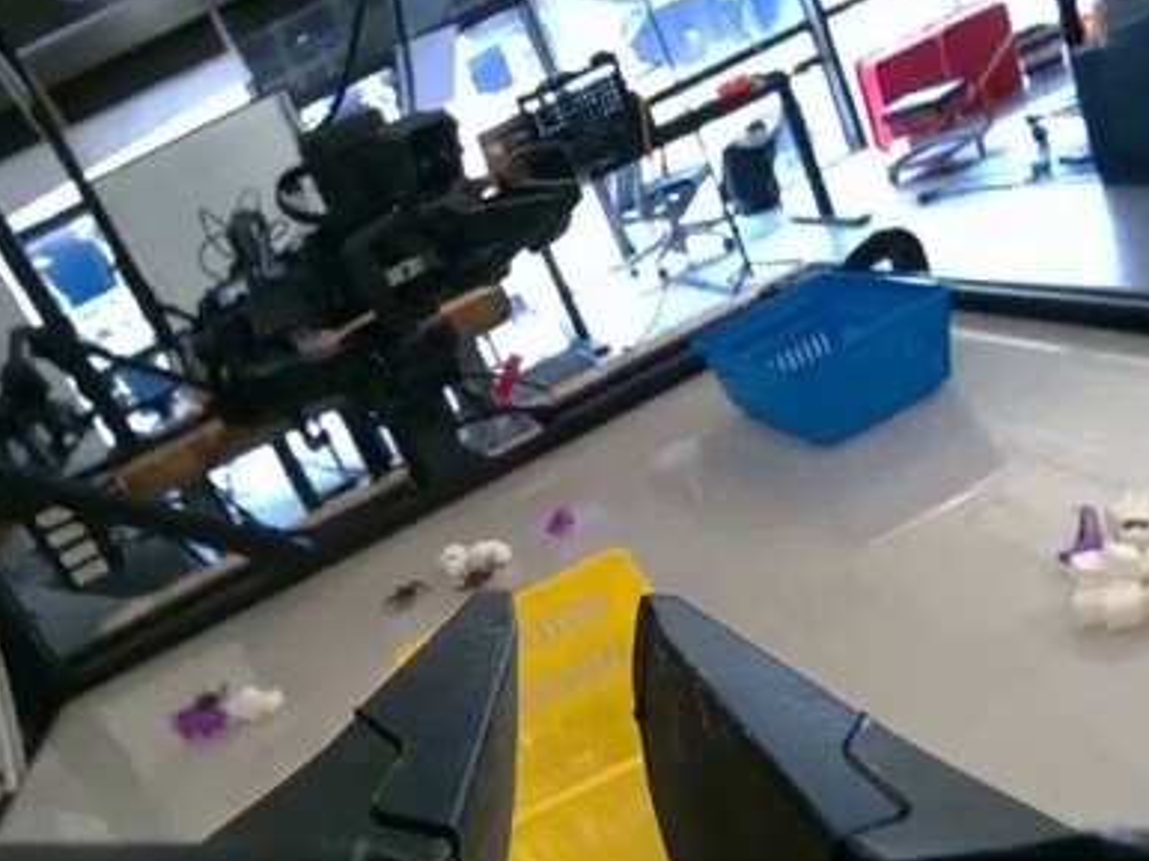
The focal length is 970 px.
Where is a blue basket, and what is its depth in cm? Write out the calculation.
Position in the image: (826, 356)
Edge pixels: (738, 404), (949, 293)
Size in pixels = √((949 − 738)² + (404 − 293)²) = 238 px
Real size ≈ 14.0 cm
Depth = focal length × real size ÷ size in pixels = 970 × 14.0 ÷ 238 = 57.1 cm
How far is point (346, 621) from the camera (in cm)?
65.1
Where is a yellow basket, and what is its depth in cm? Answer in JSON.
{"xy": [587, 847], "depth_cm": 30.0}
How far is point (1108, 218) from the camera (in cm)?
296.4
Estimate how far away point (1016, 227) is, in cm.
323.8
